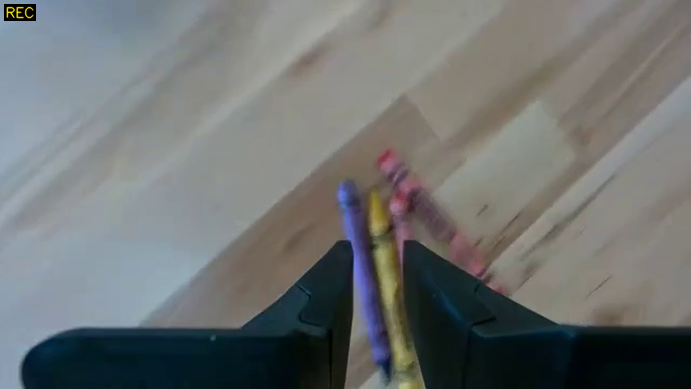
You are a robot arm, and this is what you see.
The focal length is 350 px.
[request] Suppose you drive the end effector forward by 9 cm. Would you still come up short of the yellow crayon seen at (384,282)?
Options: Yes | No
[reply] No
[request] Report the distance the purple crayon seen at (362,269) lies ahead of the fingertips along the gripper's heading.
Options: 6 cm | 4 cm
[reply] 4 cm
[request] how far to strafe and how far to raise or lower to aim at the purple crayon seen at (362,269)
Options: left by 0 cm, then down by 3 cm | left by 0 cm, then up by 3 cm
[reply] left by 0 cm, then down by 3 cm
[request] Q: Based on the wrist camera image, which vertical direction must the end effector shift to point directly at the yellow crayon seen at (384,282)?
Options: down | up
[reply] down
